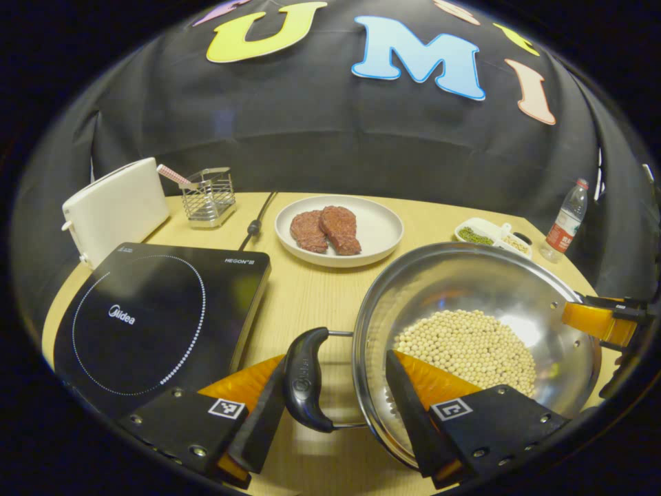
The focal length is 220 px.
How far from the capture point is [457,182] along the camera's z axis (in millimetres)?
533

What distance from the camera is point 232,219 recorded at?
0.425m

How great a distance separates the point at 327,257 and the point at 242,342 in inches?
6.41

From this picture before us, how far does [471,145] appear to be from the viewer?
0.455m

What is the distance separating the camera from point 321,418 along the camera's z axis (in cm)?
8.3

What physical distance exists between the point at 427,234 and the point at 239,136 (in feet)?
1.730

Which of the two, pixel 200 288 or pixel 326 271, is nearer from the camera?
pixel 200 288

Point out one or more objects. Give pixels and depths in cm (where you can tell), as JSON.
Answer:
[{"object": "steel pot", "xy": [465, 283], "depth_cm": 22.7}, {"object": "white toaster", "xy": [111, 207]}, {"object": "wire basket", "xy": [208, 195]}, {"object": "black induction cooktop", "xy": [155, 310], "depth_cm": 15.4}]

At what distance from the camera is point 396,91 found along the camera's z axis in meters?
0.392

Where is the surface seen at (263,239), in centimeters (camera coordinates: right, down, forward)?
(-11.6, -1.7, 36.8)

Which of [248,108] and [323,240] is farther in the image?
[248,108]

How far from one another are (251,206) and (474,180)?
2.025ft

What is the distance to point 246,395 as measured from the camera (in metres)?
0.082

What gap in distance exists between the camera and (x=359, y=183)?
1.853 ft

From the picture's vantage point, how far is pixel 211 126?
44.0cm

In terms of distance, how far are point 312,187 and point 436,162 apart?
352 millimetres

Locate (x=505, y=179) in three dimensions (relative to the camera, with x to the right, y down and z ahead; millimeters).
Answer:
(543, -250, 497)
